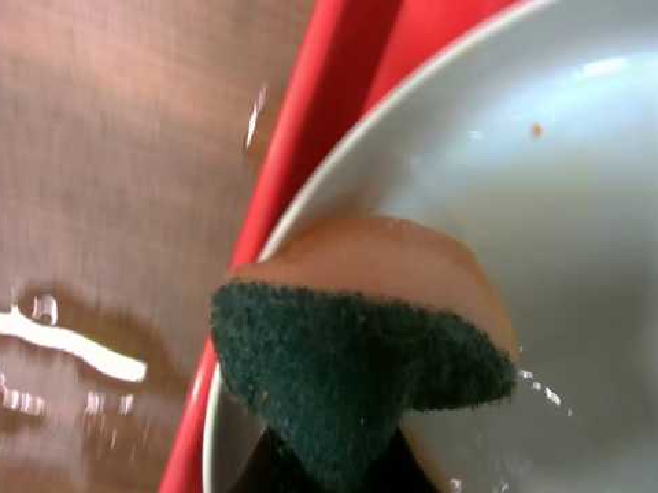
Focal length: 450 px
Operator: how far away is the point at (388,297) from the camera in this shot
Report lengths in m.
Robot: 0.064 m
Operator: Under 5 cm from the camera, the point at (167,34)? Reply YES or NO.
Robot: NO
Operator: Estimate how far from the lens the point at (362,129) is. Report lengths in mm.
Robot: 80 mm
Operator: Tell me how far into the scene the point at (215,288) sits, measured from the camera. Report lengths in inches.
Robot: 3.8 in
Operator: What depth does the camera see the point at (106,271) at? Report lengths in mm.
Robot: 95 mm
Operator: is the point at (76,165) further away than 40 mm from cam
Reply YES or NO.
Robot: YES
